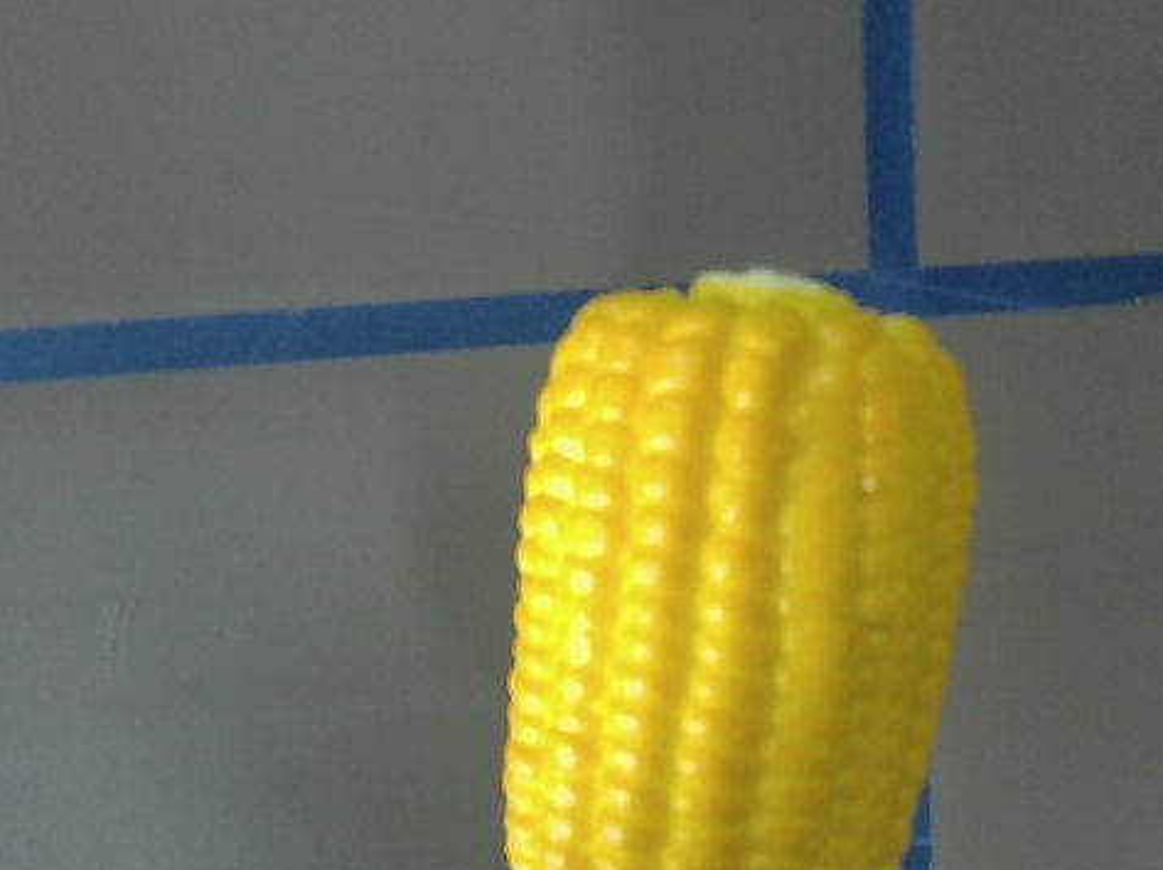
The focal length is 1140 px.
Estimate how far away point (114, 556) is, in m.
0.220
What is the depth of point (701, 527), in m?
0.117
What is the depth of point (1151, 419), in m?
0.237
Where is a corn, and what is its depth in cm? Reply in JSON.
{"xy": [748, 492], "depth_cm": 11.6}
